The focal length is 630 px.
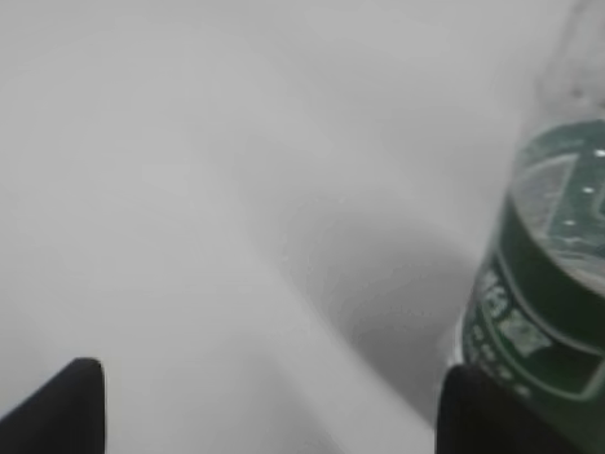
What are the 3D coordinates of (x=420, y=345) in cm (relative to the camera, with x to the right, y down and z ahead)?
(3.8, 3.8, 20.6)

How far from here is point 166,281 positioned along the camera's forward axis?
0.22 m

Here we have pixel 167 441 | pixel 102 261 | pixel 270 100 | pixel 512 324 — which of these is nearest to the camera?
pixel 512 324

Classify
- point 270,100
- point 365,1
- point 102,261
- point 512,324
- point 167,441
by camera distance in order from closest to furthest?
1. point 512,324
2. point 167,441
3. point 102,261
4. point 270,100
5. point 365,1

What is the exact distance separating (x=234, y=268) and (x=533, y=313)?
0.11 metres

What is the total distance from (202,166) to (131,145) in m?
0.04

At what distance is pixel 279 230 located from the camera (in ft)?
0.79

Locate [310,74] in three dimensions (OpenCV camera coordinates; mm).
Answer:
(4, -77, 323)

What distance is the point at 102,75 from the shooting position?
1.028 feet

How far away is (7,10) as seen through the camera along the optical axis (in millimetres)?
360

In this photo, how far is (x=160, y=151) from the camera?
0.889 ft

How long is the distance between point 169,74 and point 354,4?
13.1 centimetres

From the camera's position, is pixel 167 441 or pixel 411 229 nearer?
pixel 167 441

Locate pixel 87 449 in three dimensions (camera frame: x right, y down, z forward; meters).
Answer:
(-0.036, 0.038, 0.107)

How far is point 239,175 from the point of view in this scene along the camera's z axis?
0.861ft

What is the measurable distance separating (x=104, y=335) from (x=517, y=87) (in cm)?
23.3

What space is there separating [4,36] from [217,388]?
25.1cm

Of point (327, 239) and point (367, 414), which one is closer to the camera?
point (367, 414)

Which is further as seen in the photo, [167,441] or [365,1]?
[365,1]

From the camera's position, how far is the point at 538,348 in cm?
14.5

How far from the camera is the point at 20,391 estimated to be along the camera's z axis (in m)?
0.19

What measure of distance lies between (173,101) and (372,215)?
116 millimetres

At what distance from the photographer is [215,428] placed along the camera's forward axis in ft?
0.59
